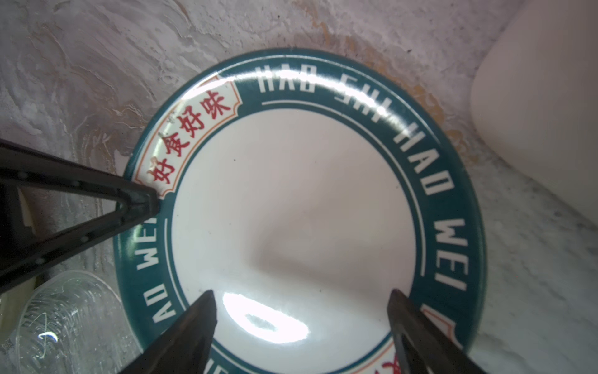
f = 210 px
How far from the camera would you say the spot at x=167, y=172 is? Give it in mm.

129 millimeters.

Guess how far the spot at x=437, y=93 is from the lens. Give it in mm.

101 millimeters.

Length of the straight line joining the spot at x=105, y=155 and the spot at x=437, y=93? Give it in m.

0.231 meters.

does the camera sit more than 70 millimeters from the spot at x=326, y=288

Yes.

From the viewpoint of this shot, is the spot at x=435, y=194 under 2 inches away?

No.

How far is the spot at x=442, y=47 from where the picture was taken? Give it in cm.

10.0 centimeters.

